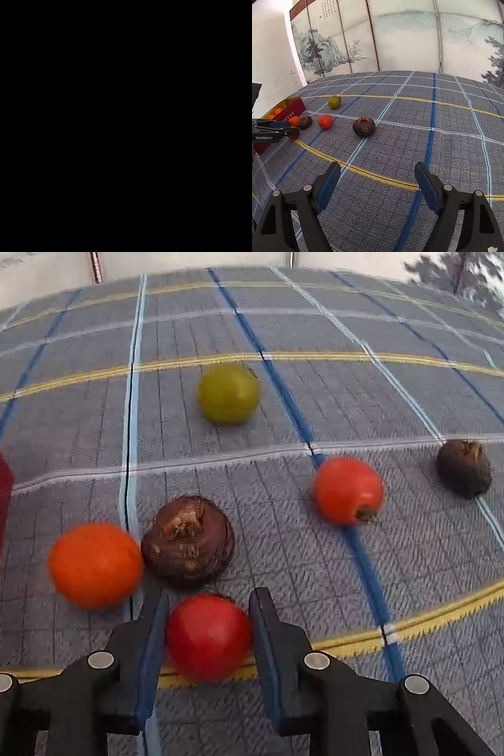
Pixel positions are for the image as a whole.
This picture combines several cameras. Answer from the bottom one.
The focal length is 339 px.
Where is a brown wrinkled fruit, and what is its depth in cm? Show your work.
Pixel: (187, 543)
Edges: (153, 520), (228, 565)
Size in pixels = sqrt((228 - 153)**2 + (565 - 520)**2) = 87 px
Physical size ~ 3.5 cm
Distance = focal length * physical size / size in pixels = 339 * 3.5 / 87 = 13.6 cm
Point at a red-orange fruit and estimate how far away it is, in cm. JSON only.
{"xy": [348, 490], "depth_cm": 13.8}
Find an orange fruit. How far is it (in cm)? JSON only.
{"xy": [95, 565], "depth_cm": 12.0}
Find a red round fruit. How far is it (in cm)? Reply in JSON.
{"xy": [208, 638], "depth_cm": 10.4}
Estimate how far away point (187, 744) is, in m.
0.102
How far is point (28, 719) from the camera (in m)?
0.062
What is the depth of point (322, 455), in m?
0.183
